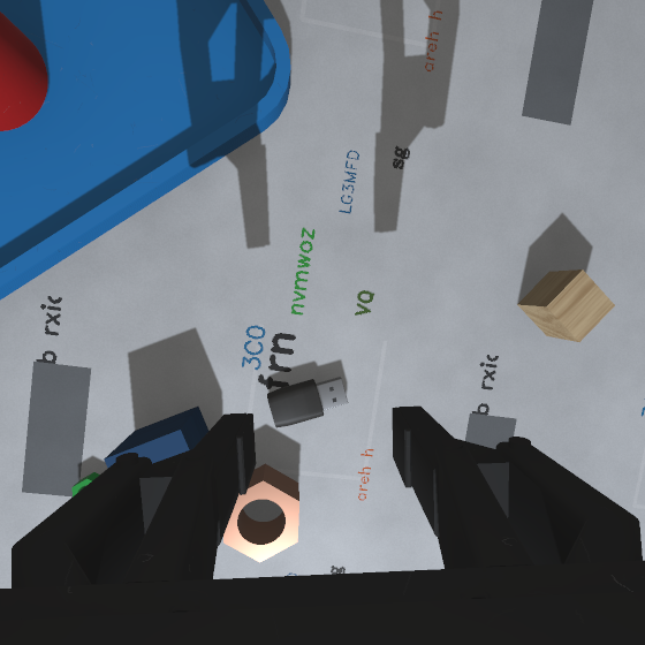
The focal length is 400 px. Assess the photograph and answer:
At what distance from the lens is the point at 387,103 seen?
0.18 meters

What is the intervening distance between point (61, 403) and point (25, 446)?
0.03 meters

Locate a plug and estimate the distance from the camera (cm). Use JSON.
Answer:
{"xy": [305, 401], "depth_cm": 17.8}

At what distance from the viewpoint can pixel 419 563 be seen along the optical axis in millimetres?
199

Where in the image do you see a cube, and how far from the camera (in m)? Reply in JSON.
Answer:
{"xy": [566, 304], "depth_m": 0.170}

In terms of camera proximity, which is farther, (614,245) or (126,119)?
(614,245)

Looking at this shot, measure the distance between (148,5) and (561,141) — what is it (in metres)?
0.19

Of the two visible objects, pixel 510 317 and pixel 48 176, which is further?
pixel 510 317

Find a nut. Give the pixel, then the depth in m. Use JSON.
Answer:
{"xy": [271, 531], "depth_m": 0.181}

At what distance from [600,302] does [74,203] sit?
227mm

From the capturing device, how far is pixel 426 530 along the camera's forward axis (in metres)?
0.20

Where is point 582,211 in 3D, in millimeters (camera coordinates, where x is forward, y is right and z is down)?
(190, 123, -53)

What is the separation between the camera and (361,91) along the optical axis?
0.18 metres

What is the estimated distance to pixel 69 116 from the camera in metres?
0.17

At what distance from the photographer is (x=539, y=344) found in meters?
0.19

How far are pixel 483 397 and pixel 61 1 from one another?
0.25 m

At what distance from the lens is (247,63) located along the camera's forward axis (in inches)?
6.64

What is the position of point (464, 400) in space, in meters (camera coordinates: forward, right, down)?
(0.193, 0.069, 0.038)

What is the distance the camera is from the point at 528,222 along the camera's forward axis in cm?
18.8
